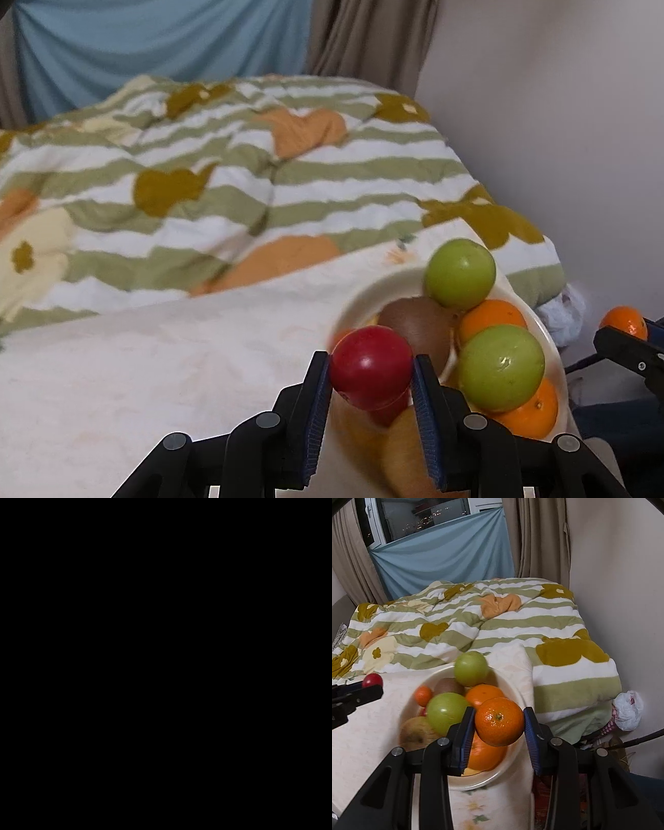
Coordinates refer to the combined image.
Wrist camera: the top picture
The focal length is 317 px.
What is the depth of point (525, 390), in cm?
15.9
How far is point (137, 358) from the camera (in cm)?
18.8
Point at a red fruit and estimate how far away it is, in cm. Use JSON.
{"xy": [370, 373], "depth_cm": 10.6}
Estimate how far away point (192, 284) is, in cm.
38.8
